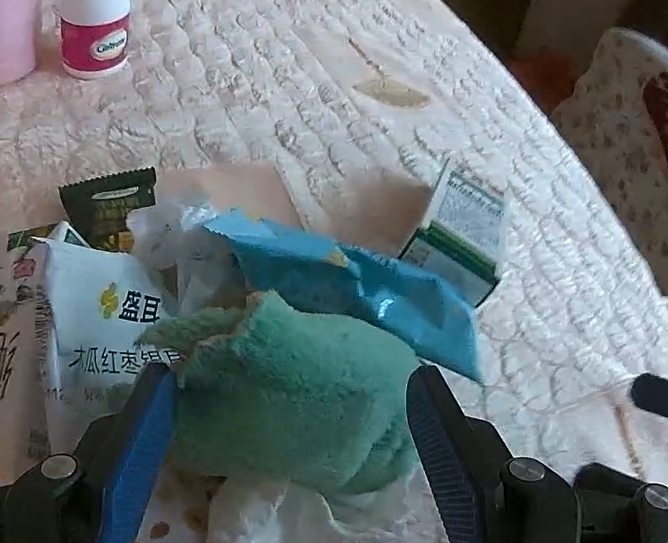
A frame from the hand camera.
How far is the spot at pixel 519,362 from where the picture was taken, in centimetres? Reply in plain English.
Looking through the camera, the spot at pixel 519,362 is about 26.0 cm away.

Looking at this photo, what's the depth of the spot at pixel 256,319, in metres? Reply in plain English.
Along the camera's viewing axis, the spot at pixel 256,319 is 0.118 m out.

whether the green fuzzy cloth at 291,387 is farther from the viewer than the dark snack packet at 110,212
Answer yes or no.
no

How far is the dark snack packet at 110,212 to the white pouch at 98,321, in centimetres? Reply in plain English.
The dark snack packet at 110,212 and the white pouch at 98,321 sit about 9.1 cm from each other.

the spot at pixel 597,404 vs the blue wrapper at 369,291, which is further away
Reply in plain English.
Between the spot at pixel 597,404 and the blue wrapper at 369,291, the object deeper in the scene is the spot at pixel 597,404.

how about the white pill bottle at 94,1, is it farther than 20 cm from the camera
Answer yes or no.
yes

